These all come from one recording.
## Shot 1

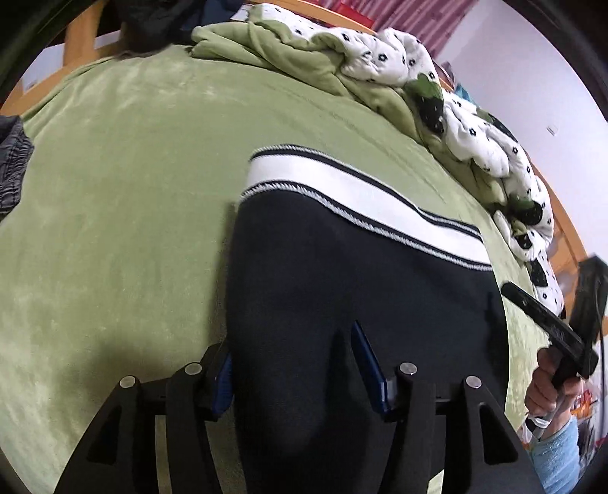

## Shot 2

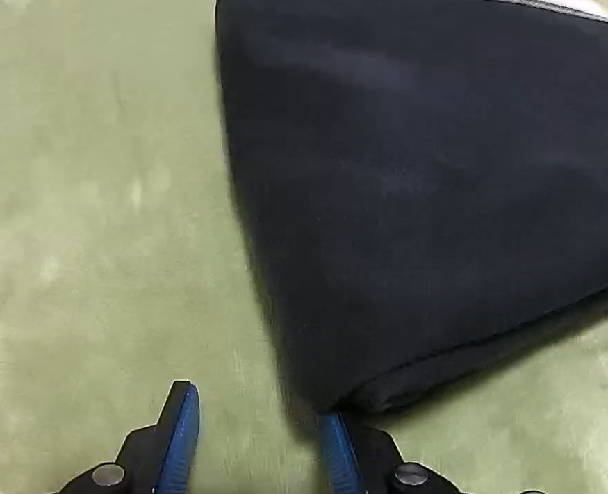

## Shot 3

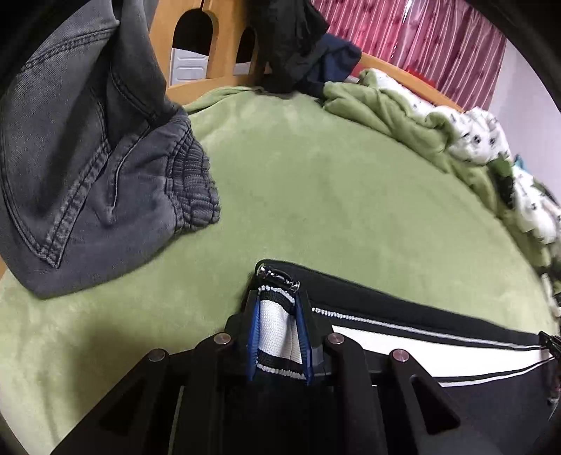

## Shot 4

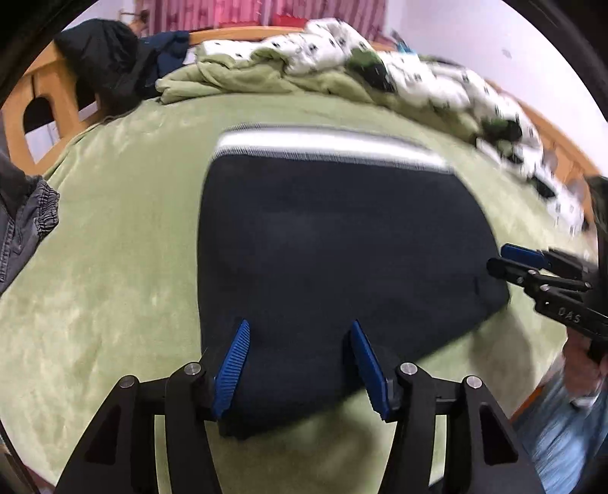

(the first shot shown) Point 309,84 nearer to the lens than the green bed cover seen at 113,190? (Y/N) N
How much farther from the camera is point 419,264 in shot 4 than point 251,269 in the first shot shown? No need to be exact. 50 mm
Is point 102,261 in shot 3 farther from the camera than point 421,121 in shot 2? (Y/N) N
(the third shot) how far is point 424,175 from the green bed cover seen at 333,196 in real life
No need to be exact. 337 mm
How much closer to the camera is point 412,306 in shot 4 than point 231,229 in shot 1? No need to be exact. 33 mm
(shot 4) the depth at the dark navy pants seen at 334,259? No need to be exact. 167 mm
